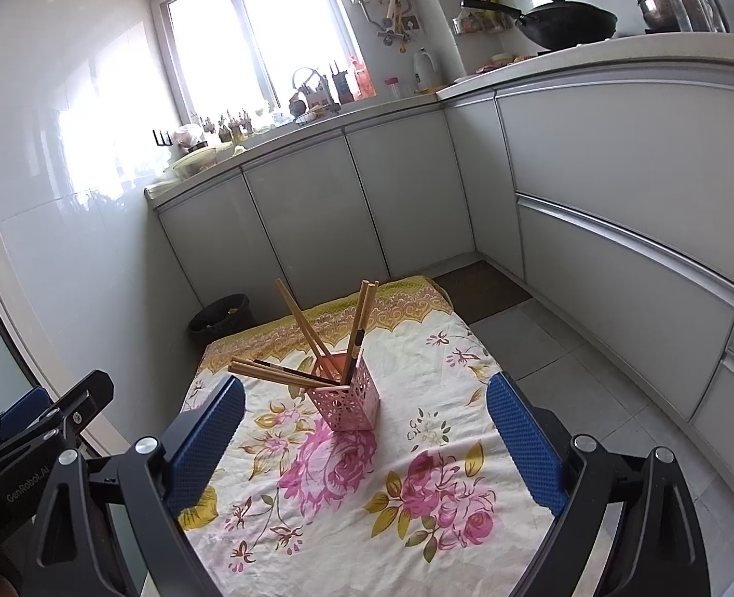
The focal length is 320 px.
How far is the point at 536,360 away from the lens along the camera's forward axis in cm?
82.2

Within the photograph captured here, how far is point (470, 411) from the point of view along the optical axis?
411mm

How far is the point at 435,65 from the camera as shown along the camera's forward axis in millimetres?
1292

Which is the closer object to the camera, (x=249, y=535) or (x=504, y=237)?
(x=249, y=535)

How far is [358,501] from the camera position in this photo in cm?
34.1

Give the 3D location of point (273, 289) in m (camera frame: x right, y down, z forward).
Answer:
(-0.380, -0.037, 1.271)

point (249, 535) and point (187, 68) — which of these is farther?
point (187, 68)

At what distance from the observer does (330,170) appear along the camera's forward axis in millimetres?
1108

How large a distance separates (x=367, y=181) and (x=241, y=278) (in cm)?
63.0

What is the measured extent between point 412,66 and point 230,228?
124.8cm

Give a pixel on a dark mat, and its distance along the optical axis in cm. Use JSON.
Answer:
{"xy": [482, 286], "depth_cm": 123.9}

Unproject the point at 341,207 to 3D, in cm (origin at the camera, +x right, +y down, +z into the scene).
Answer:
(-9.5, -34.3, 117.7)

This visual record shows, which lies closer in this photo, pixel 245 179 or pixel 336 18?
pixel 245 179

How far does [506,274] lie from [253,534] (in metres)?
1.238

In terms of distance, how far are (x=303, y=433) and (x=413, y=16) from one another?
75.50 inches

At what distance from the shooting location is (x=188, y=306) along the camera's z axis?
1.129 m

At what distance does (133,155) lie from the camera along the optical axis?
35.85 inches

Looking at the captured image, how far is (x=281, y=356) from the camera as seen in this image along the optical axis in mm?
670
